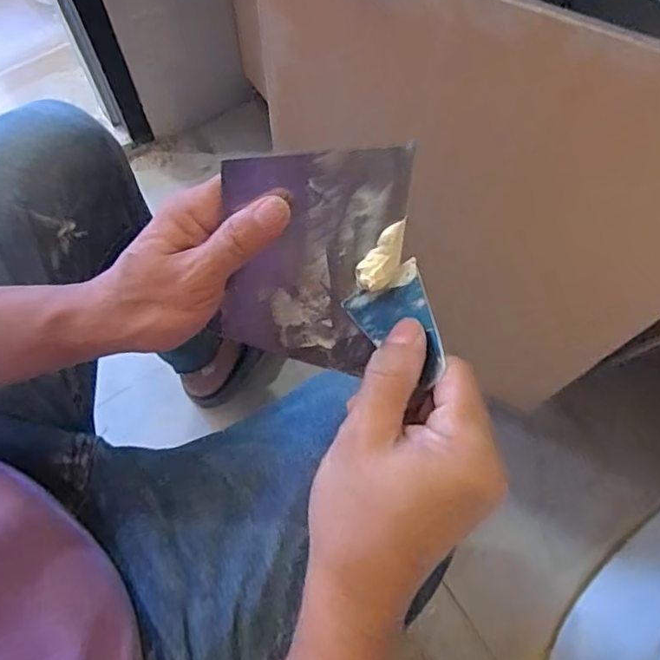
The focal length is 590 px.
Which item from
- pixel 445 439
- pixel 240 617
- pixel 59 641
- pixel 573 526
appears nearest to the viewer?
pixel 445 439

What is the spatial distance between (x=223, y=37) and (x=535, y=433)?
0.803 m

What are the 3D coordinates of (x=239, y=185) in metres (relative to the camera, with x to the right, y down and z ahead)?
(-0.047, -0.077, 0.299)

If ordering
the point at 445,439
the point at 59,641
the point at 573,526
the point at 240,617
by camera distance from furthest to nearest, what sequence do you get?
the point at 573,526 → the point at 240,617 → the point at 59,641 → the point at 445,439

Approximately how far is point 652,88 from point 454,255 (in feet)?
0.737

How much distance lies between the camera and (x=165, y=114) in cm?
100.0

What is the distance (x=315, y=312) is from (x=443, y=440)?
0.342 ft

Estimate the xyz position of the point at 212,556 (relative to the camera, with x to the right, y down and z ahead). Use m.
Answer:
(-0.084, 0.154, 0.438)

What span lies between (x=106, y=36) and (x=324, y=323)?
30.72 inches

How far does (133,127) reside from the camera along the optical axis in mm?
1011

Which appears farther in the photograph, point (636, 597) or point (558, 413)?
point (558, 413)

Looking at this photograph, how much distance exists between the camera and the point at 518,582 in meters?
0.833

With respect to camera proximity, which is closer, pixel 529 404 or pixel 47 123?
pixel 47 123

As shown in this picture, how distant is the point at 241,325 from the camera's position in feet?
1.150

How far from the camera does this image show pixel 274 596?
422 mm

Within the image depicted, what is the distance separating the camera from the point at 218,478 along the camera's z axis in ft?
1.519

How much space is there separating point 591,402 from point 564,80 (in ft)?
2.223

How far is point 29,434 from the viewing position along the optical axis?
1.520 ft

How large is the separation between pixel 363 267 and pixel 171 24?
0.782 metres

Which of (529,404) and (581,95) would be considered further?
(529,404)

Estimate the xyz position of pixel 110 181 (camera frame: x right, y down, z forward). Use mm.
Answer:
(-178, -122, 459)

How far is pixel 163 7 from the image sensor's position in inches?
33.64

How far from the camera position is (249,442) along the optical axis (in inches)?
19.01
